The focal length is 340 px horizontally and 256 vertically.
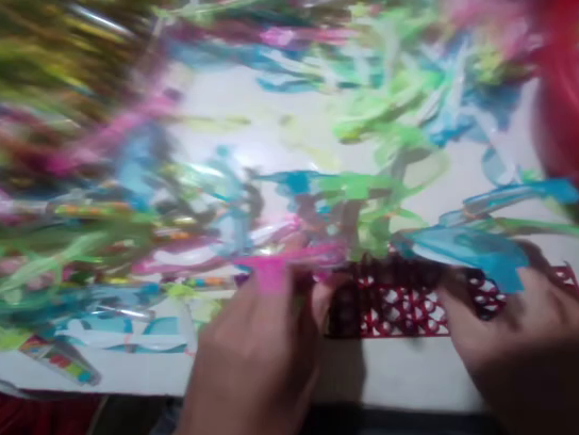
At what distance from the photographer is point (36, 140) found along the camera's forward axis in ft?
0.86

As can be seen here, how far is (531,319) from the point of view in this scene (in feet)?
0.57

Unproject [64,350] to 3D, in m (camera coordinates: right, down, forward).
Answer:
(-0.163, 0.124, 0.303)

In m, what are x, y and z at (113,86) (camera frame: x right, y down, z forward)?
(-0.170, -0.170, 0.322)

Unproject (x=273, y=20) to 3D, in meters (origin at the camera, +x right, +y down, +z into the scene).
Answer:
(-0.019, -0.275, 0.314)

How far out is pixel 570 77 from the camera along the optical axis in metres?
0.16

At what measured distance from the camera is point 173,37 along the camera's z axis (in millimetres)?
327

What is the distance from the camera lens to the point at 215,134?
32.5 cm

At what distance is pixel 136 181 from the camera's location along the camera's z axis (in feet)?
0.88

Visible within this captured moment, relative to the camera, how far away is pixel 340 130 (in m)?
0.30

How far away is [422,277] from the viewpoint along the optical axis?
276 millimetres

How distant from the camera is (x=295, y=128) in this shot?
0.31 m
